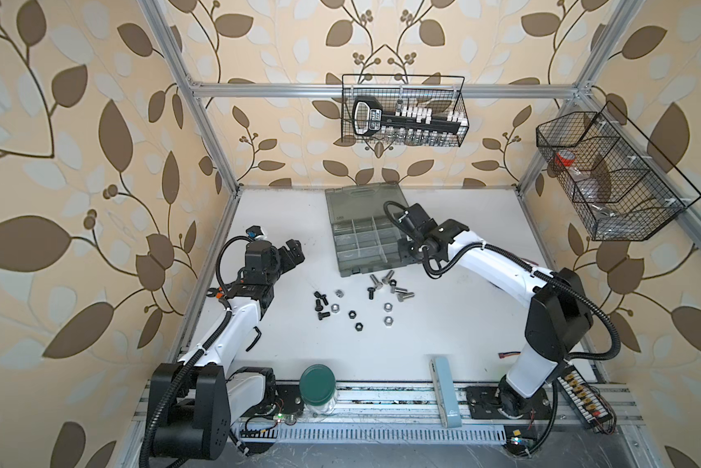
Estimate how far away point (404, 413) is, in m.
0.745
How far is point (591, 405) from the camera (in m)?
0.736
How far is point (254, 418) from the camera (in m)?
0.721
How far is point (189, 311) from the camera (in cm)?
96.0
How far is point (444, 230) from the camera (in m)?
0.630
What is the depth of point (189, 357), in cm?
44.8
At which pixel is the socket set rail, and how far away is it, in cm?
(403, 125), 85.8 cm
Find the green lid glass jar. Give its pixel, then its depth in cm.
(317, 384), 68.6 cm
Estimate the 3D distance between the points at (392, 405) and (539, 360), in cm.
39.4
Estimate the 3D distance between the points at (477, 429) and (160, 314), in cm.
87.4
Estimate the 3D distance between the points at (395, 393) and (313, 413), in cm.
20.9
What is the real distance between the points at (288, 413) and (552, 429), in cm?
61.7
